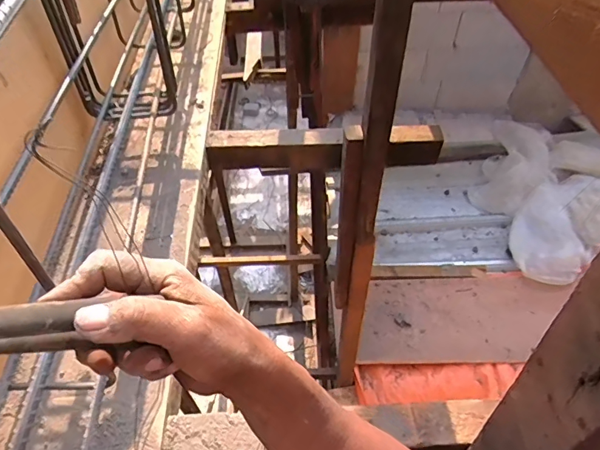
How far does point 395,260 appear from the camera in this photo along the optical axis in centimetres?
196.5

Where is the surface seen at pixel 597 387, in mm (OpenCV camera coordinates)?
(174, 96, 263)

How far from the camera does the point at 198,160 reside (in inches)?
31.17

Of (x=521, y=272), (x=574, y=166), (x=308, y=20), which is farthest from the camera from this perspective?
(x=574, y=166)

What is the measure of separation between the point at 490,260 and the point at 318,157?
1332mm

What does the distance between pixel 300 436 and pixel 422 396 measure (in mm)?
1356

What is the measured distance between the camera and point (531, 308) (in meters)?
1.643

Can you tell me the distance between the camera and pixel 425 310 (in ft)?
5.667

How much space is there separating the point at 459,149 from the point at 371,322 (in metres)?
1.098

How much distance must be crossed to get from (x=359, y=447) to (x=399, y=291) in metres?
1.514

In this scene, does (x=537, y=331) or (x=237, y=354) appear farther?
(x=537, y=331)

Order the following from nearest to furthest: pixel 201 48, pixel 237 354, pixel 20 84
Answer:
1. pixel 237 354
2. pixel 20 84
3. pixel 201 48

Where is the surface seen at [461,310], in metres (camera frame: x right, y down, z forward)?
(0.617, 0.329, 1.704)

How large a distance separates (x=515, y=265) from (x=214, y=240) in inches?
67.53

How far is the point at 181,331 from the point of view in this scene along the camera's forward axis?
23.6 cm

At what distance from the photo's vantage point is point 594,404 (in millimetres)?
267

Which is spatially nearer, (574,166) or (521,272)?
(521,272)

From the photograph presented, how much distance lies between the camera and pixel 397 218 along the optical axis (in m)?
2.099

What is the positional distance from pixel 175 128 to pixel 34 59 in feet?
0.958

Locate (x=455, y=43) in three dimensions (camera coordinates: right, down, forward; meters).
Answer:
(0.859, -1.008, 2.539)

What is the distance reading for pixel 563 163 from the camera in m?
2.129

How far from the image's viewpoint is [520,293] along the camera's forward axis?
1707 mm

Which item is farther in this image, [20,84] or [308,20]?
[308,20]
